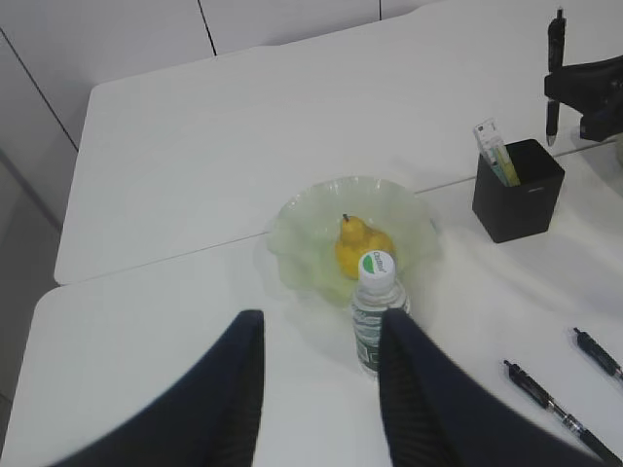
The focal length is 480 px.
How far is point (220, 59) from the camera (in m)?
1.11
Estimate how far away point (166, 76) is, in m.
1.09
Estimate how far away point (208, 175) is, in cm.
82.5
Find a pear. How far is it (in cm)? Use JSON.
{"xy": [360, 238], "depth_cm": 57.8}
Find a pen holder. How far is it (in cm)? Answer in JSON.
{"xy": [513, 213], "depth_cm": 59.4}
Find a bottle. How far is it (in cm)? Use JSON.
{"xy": [380, 292], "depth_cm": 41.9}
